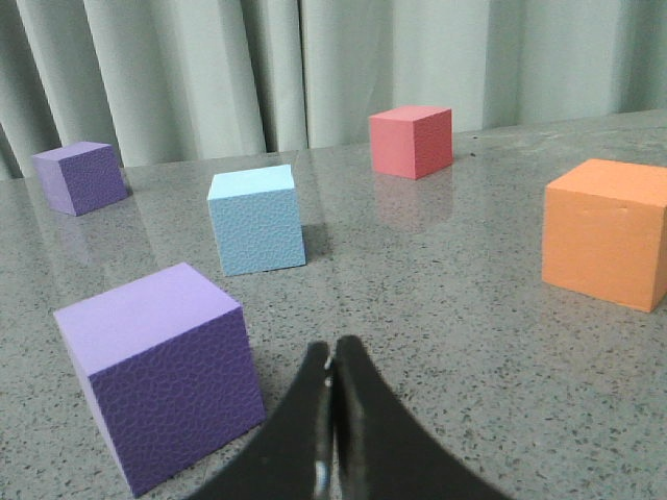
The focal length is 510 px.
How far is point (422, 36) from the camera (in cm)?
66.6
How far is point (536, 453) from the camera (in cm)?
20.2
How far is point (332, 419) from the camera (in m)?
0.088
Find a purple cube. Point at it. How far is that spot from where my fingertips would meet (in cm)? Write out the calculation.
Where the fingertips would meet: pixel (343, 378), depth ≈ 11.7 cm
Purple cube: pixel (158, 346), depth ≈ 19.1 cm
Ahead = object depth - fingertip depth = 19.1 - 11.7 = 7.4 cm
Right of the fingertips ≈ -6.7 cm
Down from the fingertips ≈ 0.8 cm
Straight-line distance = √(ahead² + right² + down²) = √(7.4² + (-6.7)² + 0.8²) = 10.0 cm
